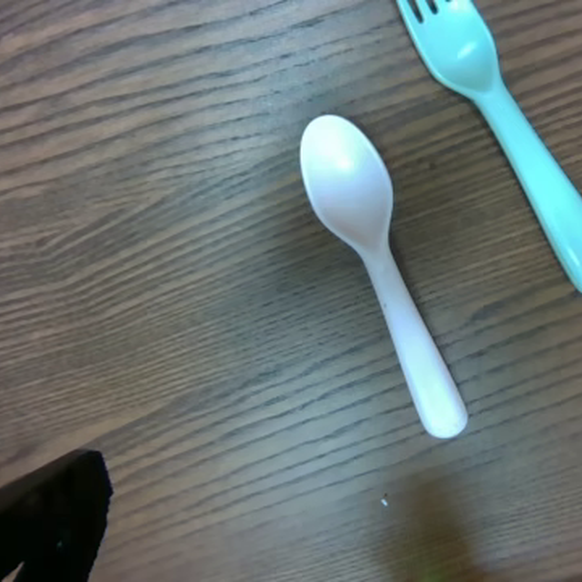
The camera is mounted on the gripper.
### Robot, is the white spoon near (348,186) under 23 cm from your finger tips?
Yes

### What's the left/right, up/down, in/out move that gets the jaws onto the teal fork near (448,31), in cm?
It needs 3.5 cm to the right, 7.7 cm up and 14.0 cm forward.

